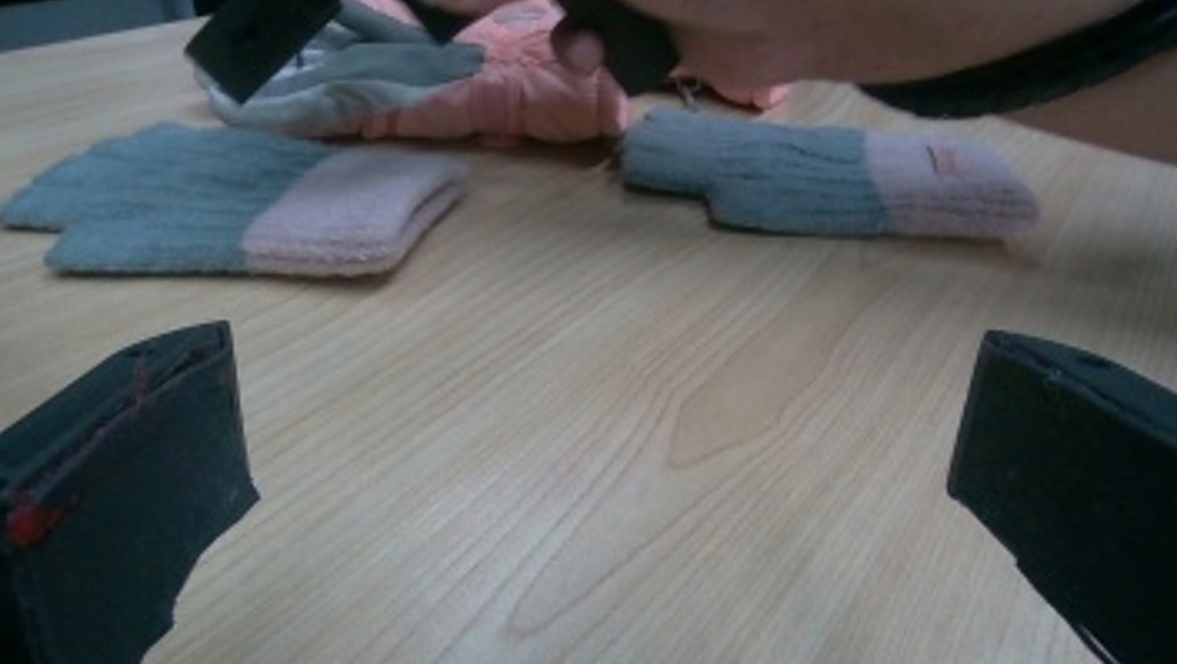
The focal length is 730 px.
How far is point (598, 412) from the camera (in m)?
0.19
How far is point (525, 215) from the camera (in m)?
0.28
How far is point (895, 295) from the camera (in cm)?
24.0
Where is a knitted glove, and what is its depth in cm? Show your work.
Pixel: (185, 201)
Edge pixels: (11, 197), (455, 203)
Apparent span = √((455 − 11)² + (203 − 197)²) = 444 px
Actual span ≈ 16.1 cm
Depth = focal length × actual span ÷ apparent span = 730 × 16.1 ÷ 444 = 26.5 cm
